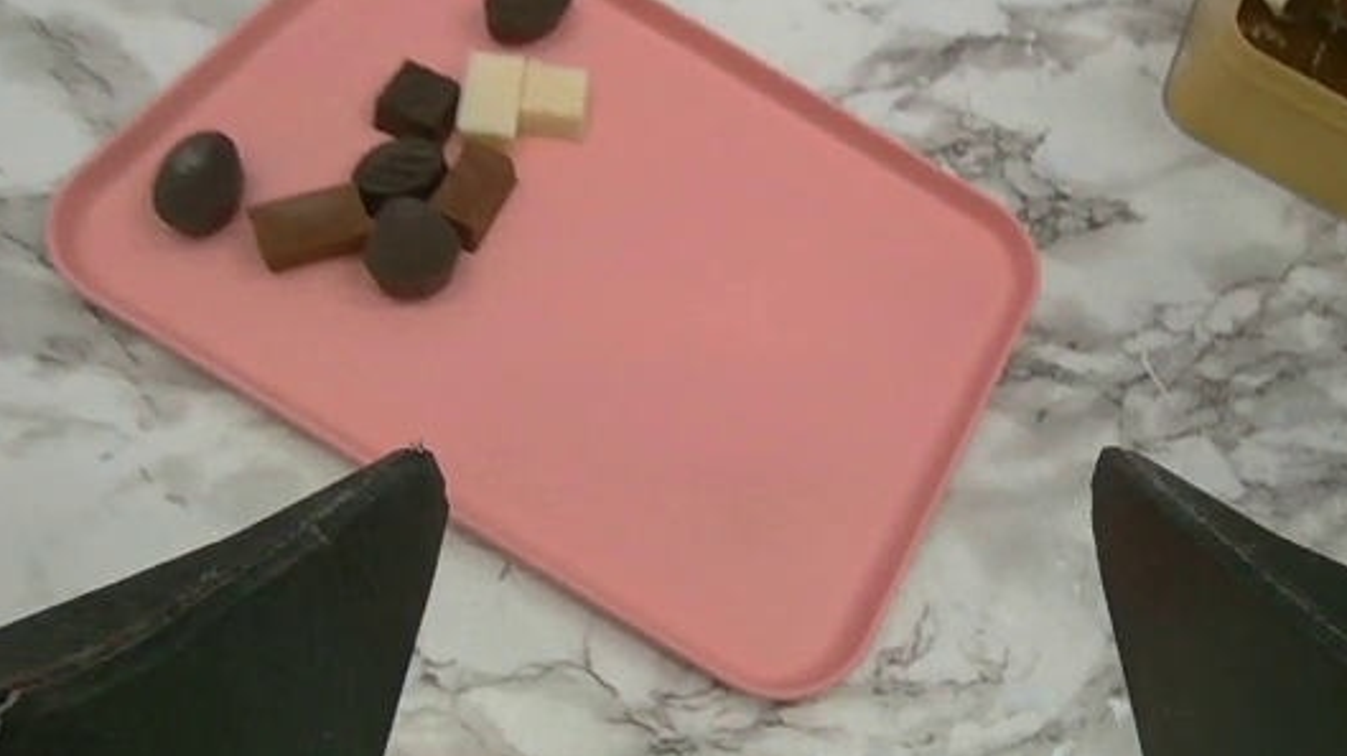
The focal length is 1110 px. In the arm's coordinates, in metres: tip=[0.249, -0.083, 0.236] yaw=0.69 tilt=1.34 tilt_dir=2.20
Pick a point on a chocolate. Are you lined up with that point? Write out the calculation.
Chocolate: pixel (197, 192)
Going straight down, the gripper lands at: (609, 709)
Error right in the picture ≈ -0.148 m
Error up in the picture ≈ 0.155 m
Picture right, in the arm's axes = (cos(yaw), sin(yaw)) = (cos(0.69), sin(0.69)) = (0.771, 0.637)
Picture up, in the arm's axes = (-sin(yaw), cos(yaw)) = (-0.637, 0.771)
Move = error right × picture right + error up × picture up = -0.148 × (0.771, 0.637) + 0.155 × (-0.637, 0.771) = (-0.213, 0.025) m
Goal = tip + move = (0.249, -0.083) + (-0.213, 0.025) = (0.036, -0.058) m
Distance to move = √((-0.213)² + 0.025²) = 0.214 m
Lined up (within 0.02 m)? 0.214 ≥ 0.02, so no
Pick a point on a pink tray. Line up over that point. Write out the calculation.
Pink tray: pixel (691, 378)
Going straight down, the gripper lands at: (609, 709)
Error right in the picture ≈ 0.020 m
Error up in the picture ≈ 0.114 m
Picture right, in the arm's axes = (cos(yaw), sin(yaw)) = (cos(0.69), sin(0.69)) = (0.771, 0.637)
Picture up, in the arm's axes = (-sin(yaw), cos(yaw)) = (-0.637, 0.771)
Move = error right × picture right + error up × picture up = 0.020 × (0.771, 0.637) + 0.114 × (-0.637, 0.771) = (-0.057, 0.101) m
Goal = tip + move = (0.249, -0.083) + (-0.057, 0.101) = (0.192, 0.018) m
Distance to move = √((-0.057)² + 0.101²) = 0.116 m
Lined up before the move (within 0.02 m)? 0.116 ≥ 0.02, so no
